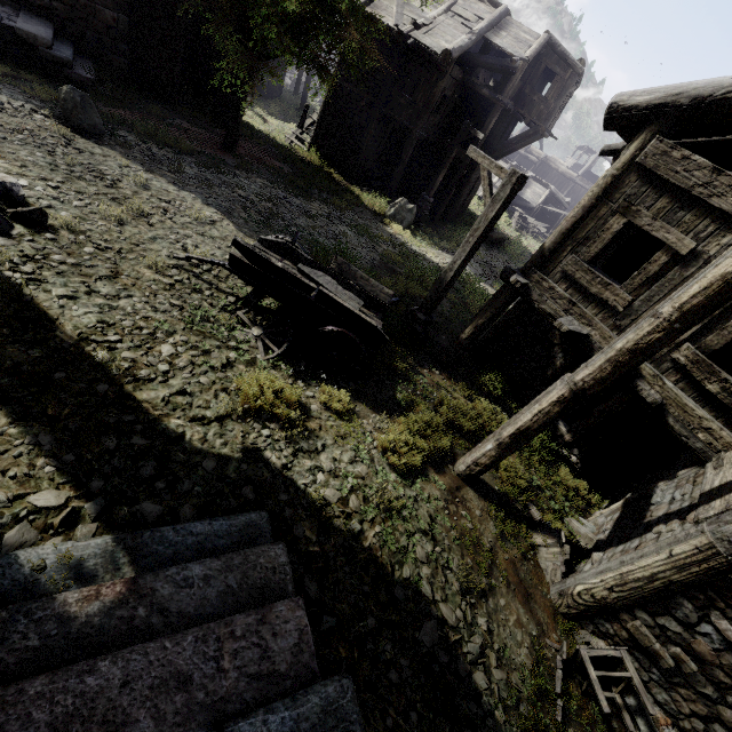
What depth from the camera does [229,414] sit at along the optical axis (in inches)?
197

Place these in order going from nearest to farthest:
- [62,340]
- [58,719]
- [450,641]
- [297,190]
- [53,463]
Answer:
[58,719]
[53,463]
[450,641]
[62,340]
[297,190]

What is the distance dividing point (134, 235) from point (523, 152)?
1917 inches

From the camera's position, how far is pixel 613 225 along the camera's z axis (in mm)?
6457

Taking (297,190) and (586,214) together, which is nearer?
(586,214)

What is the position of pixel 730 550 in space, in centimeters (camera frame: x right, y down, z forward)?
(390, 198, 391)

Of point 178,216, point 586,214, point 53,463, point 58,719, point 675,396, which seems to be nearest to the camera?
point 58,719

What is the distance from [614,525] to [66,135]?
585 inches

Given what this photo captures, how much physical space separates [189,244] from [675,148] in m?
8.92

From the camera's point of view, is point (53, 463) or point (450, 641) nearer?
point (53, 463)

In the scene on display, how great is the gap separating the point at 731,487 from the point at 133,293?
8.86 m

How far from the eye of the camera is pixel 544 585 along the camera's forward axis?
557cm

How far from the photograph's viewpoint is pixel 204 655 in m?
2.50

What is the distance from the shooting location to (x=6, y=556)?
287cm

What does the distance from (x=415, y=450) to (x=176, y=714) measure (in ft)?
14.6

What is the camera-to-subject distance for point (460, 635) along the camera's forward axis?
418cm

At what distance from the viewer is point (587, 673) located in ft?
15.7

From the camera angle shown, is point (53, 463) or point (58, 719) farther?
point (53, 463)

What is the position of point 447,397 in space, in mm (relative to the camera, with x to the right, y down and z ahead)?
(1777, 683, 7953)

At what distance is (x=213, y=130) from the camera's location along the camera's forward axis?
15539mm

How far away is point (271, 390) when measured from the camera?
5492mm

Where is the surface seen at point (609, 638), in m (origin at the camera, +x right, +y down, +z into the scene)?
(3.28, 3.68, 4.93)

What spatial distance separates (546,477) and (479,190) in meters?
32.7
